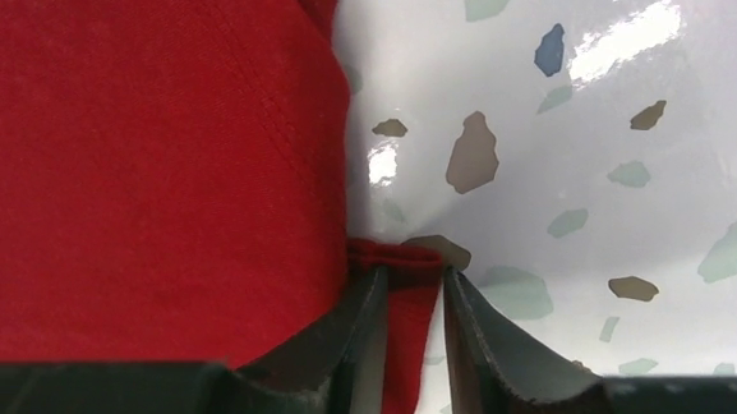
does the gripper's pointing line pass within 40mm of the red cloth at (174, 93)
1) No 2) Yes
1

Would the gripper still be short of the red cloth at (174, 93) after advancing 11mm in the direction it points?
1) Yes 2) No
1

